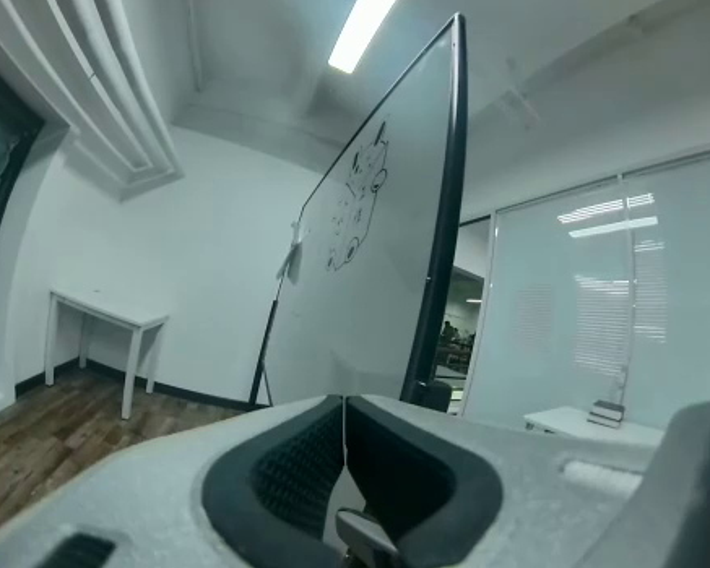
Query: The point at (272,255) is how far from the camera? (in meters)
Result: 2.308 m
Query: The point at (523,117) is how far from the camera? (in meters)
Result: 2.175 m
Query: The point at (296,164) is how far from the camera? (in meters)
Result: 2.437 m
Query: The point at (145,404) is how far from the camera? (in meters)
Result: 1.580 m
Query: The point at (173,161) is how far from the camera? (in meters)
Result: 1.714 m
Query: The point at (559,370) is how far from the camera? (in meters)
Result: 1.374 m
